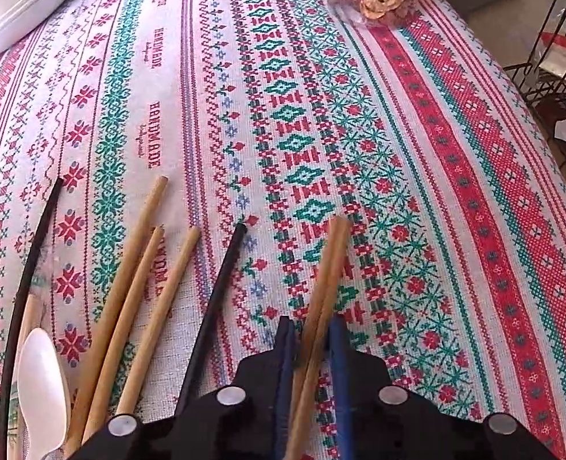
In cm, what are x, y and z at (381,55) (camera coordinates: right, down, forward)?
(5.3, -9.8, 17.6)

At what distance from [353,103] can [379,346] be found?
113mm

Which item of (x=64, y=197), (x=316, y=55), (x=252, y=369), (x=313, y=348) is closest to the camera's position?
(x=252, y=369)

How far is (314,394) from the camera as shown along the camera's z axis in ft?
0.38

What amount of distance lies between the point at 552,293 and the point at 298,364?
112 millimetres

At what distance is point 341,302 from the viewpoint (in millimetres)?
128

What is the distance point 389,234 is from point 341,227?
0.02 metres

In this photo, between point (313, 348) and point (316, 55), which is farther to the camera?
point (316, 55)

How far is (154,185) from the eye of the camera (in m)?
0.15

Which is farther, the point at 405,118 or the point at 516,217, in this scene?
the point at 405,118

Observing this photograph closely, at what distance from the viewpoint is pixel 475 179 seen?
0.14m

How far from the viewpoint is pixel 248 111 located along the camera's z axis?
0.544ft

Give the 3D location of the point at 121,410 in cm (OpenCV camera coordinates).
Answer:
(-6.4, 6.9, 11.4)

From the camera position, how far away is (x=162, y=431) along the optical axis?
7.1cm

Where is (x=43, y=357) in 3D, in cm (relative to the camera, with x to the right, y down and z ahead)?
(-9.9, 5.0, 11.3)

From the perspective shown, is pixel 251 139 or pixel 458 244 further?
pixel 251 139

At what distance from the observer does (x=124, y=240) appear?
0.14 meters

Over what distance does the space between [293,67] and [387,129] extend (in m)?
0.06

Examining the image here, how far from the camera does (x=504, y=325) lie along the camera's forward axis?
117mm

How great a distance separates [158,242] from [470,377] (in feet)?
0.44

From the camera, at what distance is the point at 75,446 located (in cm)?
10.8

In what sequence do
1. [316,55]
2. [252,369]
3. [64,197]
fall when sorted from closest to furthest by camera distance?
[252,369]
[64,197]
[316,55]

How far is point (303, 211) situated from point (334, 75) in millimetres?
80
